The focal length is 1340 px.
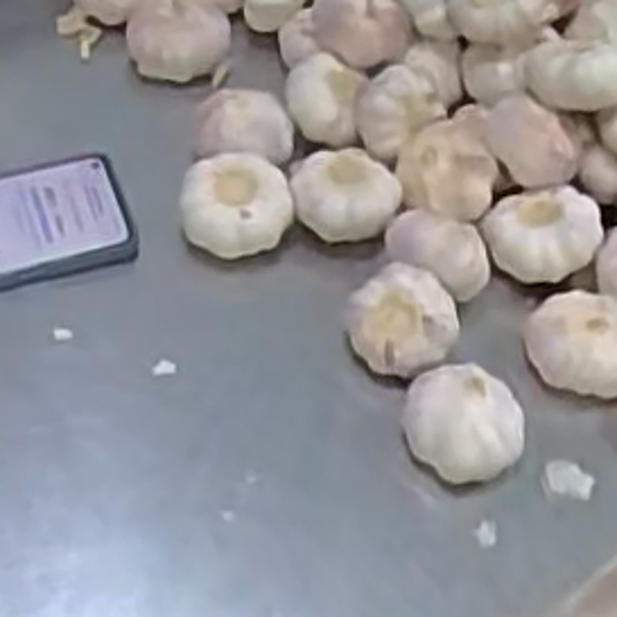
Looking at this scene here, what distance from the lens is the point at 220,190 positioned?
2.388ft

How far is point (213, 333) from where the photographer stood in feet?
2.368

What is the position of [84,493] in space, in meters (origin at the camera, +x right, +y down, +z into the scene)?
(-0.109, 0.090, 0.658)

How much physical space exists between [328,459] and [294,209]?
144 millimetres

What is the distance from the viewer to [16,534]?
2.107 feet

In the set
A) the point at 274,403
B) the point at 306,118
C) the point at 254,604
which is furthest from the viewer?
the point at 306,118

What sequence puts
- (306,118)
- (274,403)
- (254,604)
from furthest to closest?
(306,118) → (274,403) → (254,604)

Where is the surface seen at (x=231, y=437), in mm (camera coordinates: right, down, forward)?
(-39, 65, 685)

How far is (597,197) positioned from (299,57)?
199mm

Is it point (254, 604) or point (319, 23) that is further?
point (319, 23)

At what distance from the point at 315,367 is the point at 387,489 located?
77mm

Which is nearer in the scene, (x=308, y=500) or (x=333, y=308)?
(x=308, y=500)

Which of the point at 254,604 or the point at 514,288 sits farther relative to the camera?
the point at 514,288

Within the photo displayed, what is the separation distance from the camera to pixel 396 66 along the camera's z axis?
0.772 m

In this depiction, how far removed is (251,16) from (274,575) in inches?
14.23

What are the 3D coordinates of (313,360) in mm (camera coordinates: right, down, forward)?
(2, 27, 718)

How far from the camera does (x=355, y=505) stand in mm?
673

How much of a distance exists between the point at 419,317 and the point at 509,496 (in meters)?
0.099

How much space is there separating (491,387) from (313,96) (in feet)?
0.717

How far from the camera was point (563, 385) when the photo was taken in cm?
70.7

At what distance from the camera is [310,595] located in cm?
63.2

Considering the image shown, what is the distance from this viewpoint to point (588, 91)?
730 millimetres

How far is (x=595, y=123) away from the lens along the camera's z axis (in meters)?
0.776
